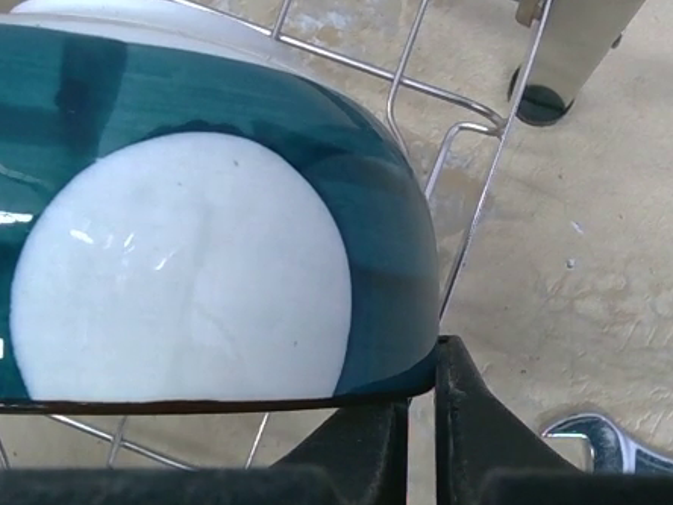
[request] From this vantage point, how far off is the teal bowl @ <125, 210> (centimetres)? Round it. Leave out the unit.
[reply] 9
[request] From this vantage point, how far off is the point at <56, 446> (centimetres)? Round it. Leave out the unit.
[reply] 24
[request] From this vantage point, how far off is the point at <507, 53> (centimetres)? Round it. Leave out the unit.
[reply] 23
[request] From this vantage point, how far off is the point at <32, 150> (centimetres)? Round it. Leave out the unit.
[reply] 9
